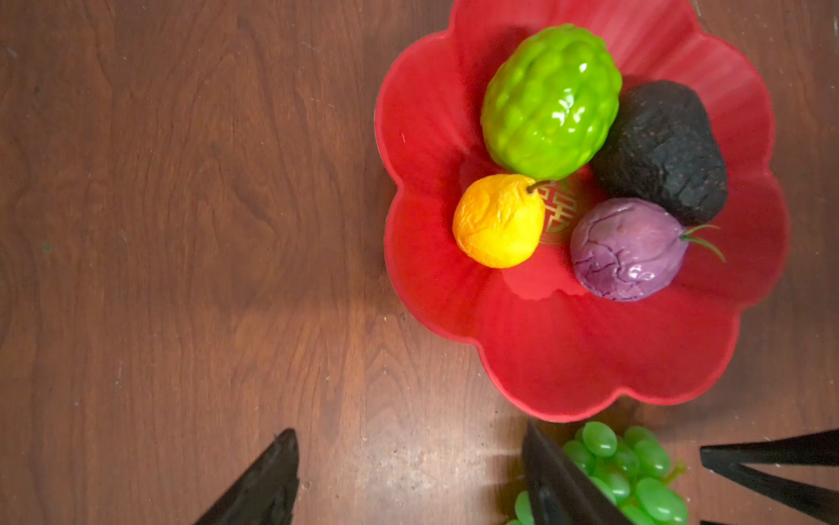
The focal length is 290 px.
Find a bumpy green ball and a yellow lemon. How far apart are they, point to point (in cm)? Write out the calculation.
Bumpy green ball: at (549, 112), depth ≈ 15.8 cm
Yellow lemon: at (499, 214), depth ≈ 15.9 cm
Gap in the image plane ≈ 5.7 cm
Depth gap = 15.9 - 15.8 = 0.1 cm
Straight-line distance = sqrt(gap in the image plane^2 + depth gap^2) = sqrt(5.7^2 + 0.1^2) = 5.7 cm
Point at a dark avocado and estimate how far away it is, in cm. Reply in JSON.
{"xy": [660, 162], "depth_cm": 17.1}
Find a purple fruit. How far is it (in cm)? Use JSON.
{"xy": [630, 241], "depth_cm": 16.5}
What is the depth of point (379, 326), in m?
0.195
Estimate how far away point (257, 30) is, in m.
0.196
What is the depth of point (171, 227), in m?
0.184
